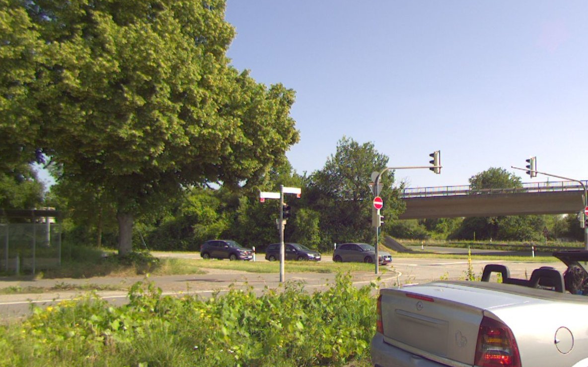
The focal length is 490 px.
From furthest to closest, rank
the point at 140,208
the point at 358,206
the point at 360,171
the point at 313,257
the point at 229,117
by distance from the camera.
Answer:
1. the point at 358,206
2. the point at 360,171
3. the point at 313,257
4. the point at 140,208
5. the point at 229,117

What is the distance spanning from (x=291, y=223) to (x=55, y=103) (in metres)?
32.7

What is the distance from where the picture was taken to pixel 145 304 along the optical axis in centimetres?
652

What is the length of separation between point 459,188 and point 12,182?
42658 millimetres

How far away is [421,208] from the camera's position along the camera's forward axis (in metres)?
58.3

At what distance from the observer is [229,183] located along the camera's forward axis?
25.0 m

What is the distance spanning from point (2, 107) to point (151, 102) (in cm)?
503

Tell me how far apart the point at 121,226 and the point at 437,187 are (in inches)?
1598

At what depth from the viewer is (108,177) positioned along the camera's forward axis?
22.6m

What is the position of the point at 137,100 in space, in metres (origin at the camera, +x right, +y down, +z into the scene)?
(-5.38, -2.73, 18.16)

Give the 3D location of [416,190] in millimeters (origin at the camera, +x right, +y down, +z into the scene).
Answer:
(14510, 768, 56688)

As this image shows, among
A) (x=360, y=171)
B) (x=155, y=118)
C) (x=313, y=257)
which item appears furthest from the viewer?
(x=360, y=171)

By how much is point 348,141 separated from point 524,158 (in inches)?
919

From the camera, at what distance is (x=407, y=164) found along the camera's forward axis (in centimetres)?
2536

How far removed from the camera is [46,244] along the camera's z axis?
26.8 m

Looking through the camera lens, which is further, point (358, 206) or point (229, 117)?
point (358, 206)

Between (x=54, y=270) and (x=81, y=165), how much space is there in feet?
17.6

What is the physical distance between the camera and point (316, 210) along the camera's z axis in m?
48.8

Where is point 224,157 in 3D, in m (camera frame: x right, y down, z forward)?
(-2.85, -1.00, 21.13)

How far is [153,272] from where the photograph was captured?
2129 cm

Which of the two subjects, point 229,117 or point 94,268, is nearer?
point 229,117

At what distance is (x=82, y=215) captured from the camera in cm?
3473
